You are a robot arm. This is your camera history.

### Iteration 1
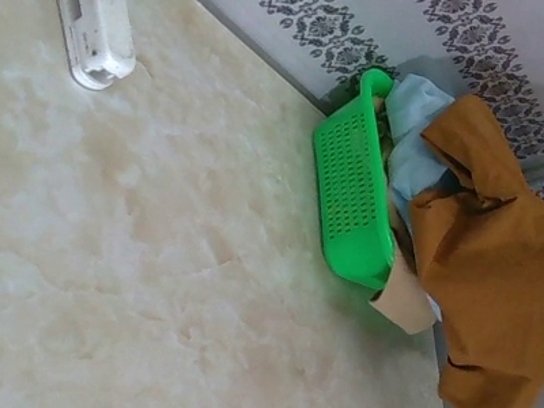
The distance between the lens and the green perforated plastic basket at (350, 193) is 578 mm.

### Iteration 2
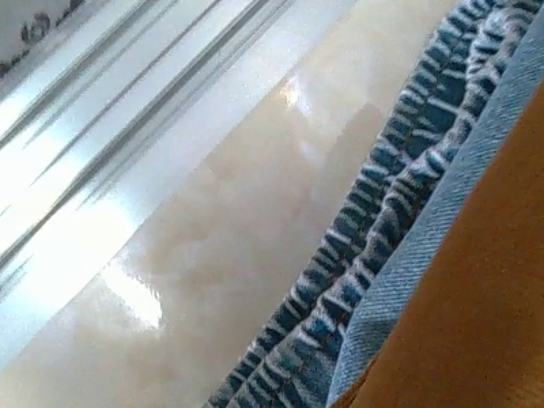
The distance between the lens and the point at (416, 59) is 190 mm.
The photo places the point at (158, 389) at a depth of 165 mm.
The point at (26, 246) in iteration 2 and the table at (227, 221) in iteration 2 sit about 63 mm from each other.
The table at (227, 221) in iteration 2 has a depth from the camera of 174 mm.

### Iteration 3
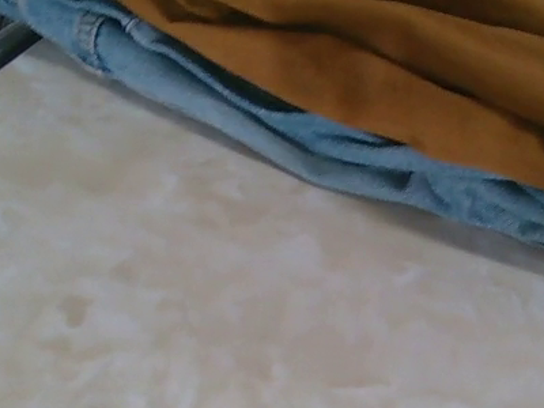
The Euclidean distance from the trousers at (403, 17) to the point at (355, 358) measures 136 mm.
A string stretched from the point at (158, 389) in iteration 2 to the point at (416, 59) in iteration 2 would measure 141 mm.
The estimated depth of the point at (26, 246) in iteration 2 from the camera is 173 mm.
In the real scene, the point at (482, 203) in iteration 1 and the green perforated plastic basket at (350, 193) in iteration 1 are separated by 139 mm, point to point.
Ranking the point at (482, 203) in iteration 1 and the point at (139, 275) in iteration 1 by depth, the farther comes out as the point at (482, 203) in iteration 1.
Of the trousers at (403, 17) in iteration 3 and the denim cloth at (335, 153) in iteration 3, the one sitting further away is the denim cloth.
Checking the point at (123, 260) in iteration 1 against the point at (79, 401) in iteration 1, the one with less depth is the point at (79, 401) in iteration 1.
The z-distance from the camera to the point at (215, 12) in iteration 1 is 577 mm.
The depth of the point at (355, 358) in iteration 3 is 195 mm.
